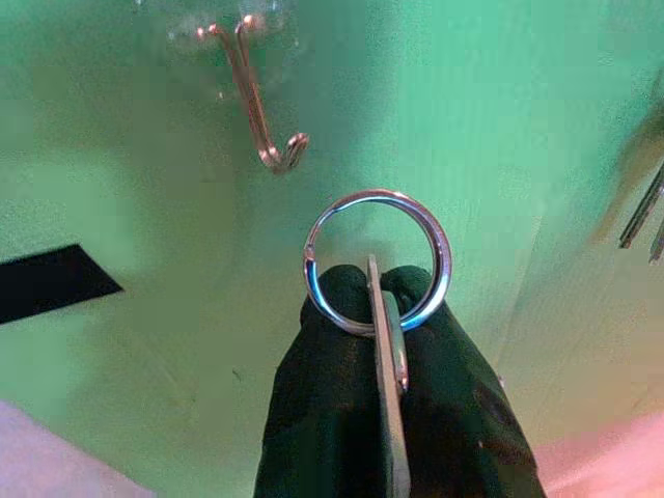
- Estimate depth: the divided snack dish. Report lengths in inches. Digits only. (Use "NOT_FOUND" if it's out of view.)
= NOT_FOUND
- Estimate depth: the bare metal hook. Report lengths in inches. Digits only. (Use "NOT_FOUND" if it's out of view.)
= 3.1
